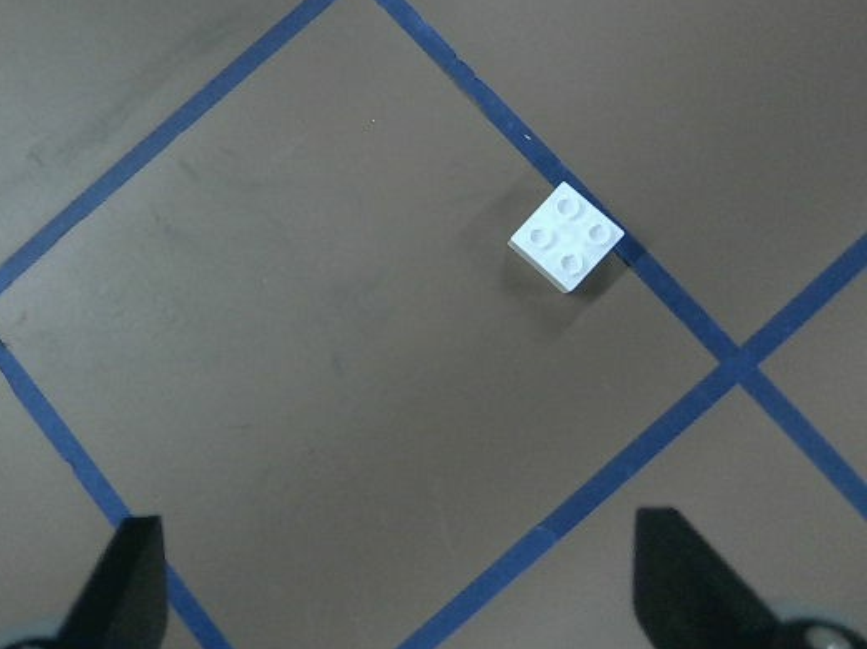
**What would you say the width of the resting white block is?**
3.0 cm

**Report the depth value at the resting white block.**
30.7 cm

